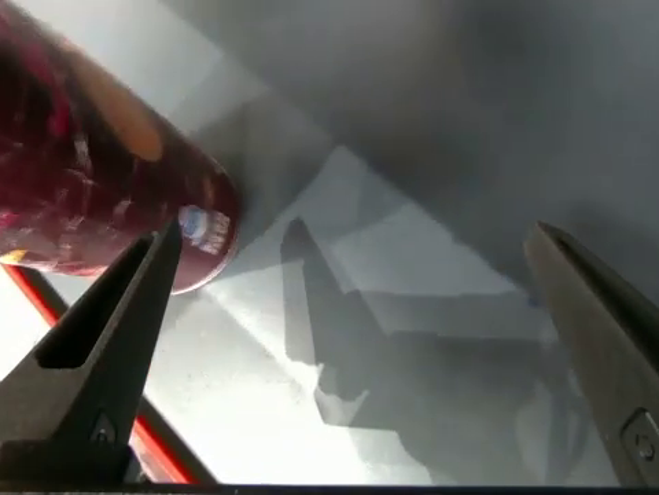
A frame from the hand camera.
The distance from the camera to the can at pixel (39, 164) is 3.7in.
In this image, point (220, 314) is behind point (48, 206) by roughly 4.1in.
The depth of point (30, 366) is 2.9in.
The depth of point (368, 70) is 8.6in.
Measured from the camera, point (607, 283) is 3.6in away.
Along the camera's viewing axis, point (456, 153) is 8.0in out.
